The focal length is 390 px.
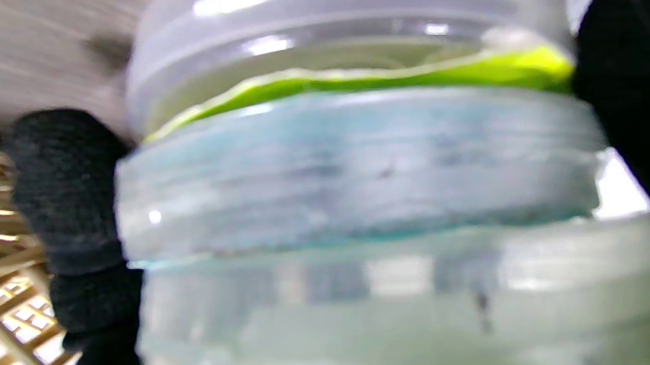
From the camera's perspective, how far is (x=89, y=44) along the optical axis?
0.071 meters

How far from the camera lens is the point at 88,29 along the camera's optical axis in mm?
67

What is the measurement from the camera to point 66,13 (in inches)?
2.48

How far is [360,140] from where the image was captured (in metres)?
0.051

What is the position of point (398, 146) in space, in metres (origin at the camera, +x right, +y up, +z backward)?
(0.010, 0.005, -0.051)

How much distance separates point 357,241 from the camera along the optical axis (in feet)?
0.168

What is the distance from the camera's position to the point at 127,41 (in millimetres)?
72

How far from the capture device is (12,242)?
0.344ft

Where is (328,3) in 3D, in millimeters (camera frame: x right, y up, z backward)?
(0, 24, -51)

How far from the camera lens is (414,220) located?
51mm

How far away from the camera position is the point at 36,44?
7.0 cm

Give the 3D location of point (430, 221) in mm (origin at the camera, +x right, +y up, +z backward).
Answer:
(14, -5, -51)
